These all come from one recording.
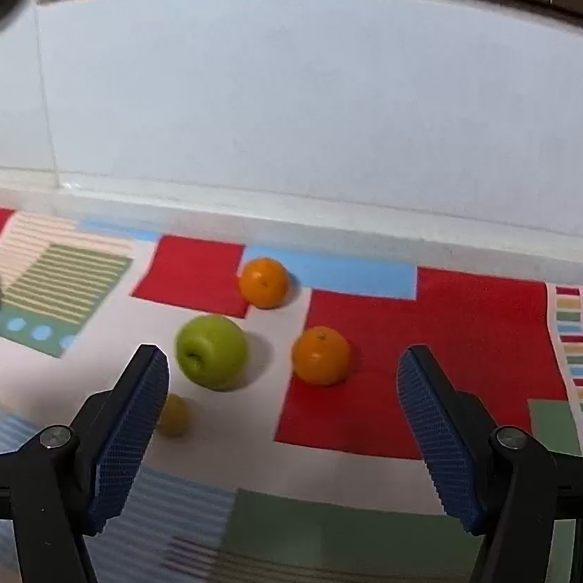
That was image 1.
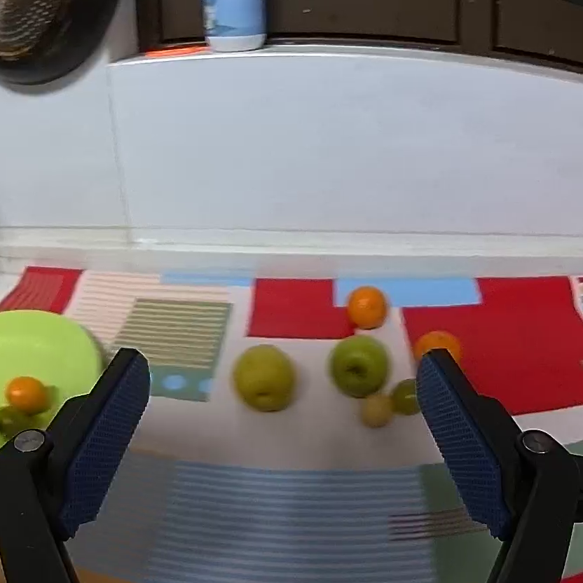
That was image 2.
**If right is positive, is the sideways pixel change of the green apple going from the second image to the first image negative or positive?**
Negative

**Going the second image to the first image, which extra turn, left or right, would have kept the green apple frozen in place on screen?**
Left

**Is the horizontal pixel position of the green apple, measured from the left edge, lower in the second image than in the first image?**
No

